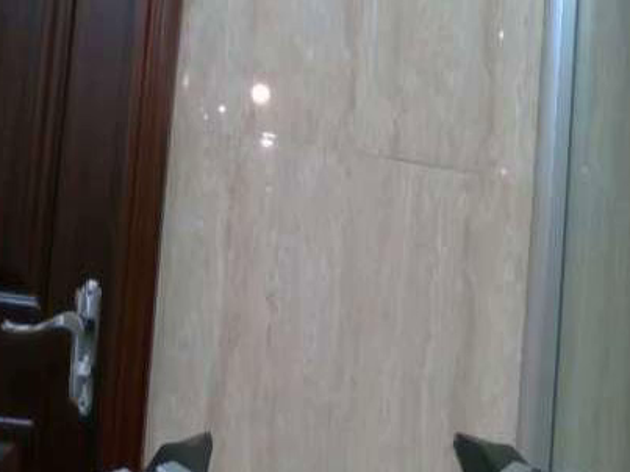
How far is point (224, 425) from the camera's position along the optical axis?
67.8 centimetres

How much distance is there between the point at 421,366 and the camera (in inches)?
28.01

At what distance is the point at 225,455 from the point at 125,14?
53.4 cm

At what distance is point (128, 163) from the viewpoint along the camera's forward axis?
0.680m

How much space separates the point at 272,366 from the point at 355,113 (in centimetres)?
29.4

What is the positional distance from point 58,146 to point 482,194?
64.6 centimetres

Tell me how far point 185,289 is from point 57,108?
1.045ft

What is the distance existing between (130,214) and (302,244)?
23.4cm

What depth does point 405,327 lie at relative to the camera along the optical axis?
71.4cm

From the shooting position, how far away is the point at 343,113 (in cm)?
73.0

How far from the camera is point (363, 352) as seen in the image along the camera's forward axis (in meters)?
0.704

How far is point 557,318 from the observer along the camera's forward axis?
701 millimetres

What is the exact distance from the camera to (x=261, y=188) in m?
0.709

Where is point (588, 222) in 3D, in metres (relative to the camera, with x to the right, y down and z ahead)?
(0.391, -0.014, 0.725)

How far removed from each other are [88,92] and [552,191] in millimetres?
705

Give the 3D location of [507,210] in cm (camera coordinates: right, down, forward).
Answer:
(28.1, -2.7, 74.3)

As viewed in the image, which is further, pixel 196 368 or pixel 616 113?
pixel 616 113

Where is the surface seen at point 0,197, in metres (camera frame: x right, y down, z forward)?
(-0.484, -0.044, 0.769)

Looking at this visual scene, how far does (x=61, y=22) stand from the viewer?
2.615 ft
